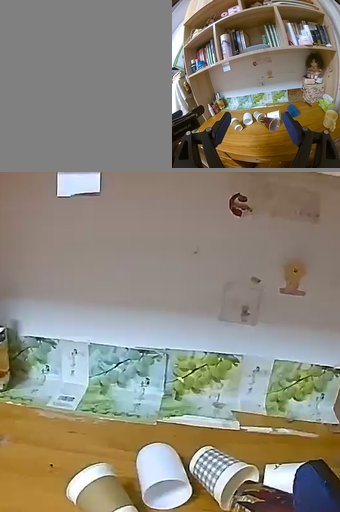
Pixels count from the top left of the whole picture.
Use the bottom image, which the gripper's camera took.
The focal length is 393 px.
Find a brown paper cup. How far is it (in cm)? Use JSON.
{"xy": [102, 501], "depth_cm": 44.0}
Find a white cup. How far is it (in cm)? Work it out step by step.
Position in the image: (162, 477)
Edges: (138, 485), (184, 468)
Apparent span = sqrt((184 - 138)^2 + (485 - 468)^2) = 49 px
Physical span ≈ 6.5 cm
Depth = focal length * physical span / apparent span = 393 * 6.5 / 49 = 52.1 cm
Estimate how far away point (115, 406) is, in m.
0.737
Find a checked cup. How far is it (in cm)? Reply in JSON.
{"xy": [221, 475], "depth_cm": 48.3}
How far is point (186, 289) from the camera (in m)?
0.693
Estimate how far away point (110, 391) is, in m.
0.786
